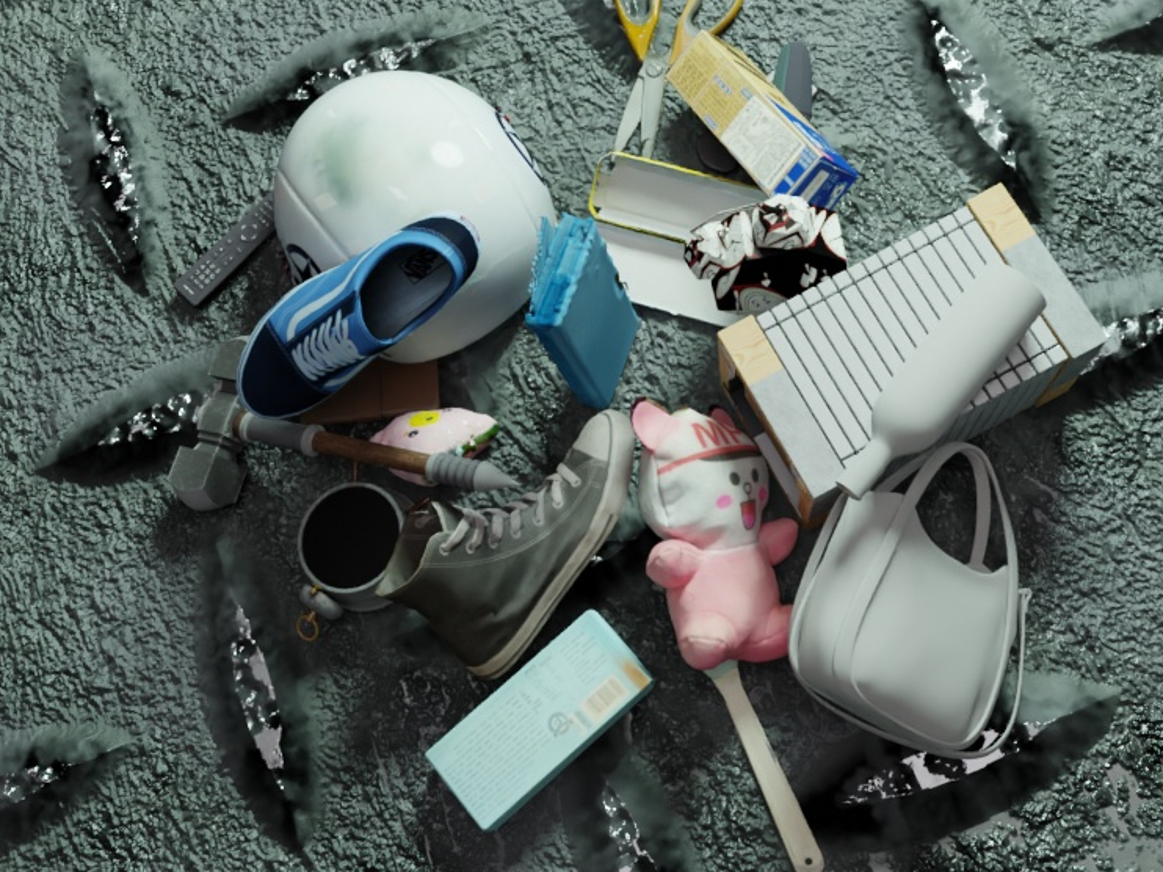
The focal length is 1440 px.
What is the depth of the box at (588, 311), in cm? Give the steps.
Opposite edges: (542, 227), (614, 392)
Actual size ≈ 14.1 cm
Apparent size = sqrt((614 - 542)^2 + (392 - 227)^2) = 180 px
Distance = focal length * actual size / apparent size = 1440 * 14.1 / 180 = 112.8 cm
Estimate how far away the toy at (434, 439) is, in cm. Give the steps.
Opposite edges: (391, 473), (490, 415)
Actual size ≈ 9.5 cm
Apparent size = sqrt((490 - 391)^2 + (473 - 415)^2) = 115 px
Distance = focal length * actual size / apparent size = 1440 * 9.5 / 115 = 119.0 cm
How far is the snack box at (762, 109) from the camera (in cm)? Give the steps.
Opposite edges: (685, 45), (836, 208)
Actual size ≈ 18.6 cm
Apparent size = sqrt((836 - 685)^2 + (208 - 45)^2) = 222 px
Distance = focal length * actual size / apparent size = 1440 * 18.6 / 222 = 120.6 cm
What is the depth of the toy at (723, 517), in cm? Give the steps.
Opposite edges: (688, 408), (714, 669)
Actual size ≈ 20.4 cm
Apparent size = sqrt((714 - 688)^2 + (669 - 408)^2) = 262 px
Distance = focal length * actual size / apparent size = 1440 * 20.4 / 262 = 112.1 cm
